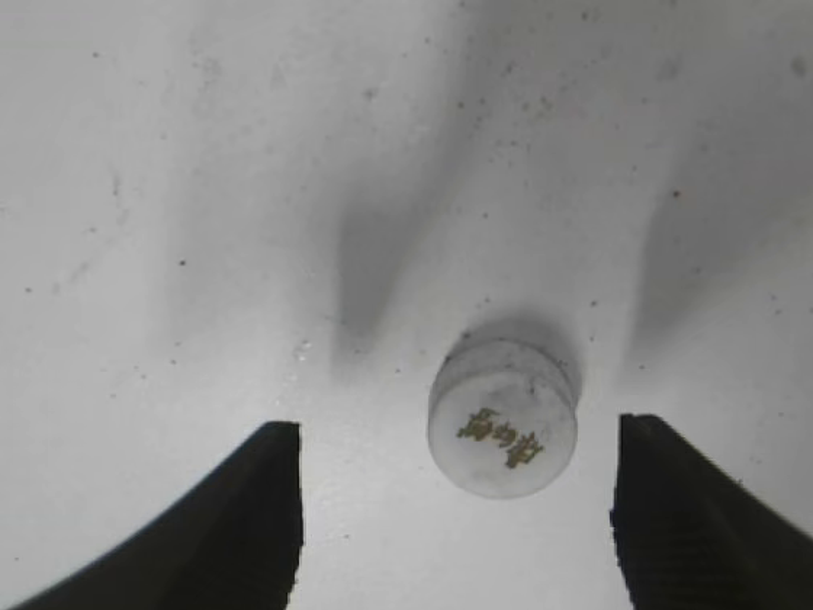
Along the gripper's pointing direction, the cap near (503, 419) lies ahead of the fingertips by 0.4 in.
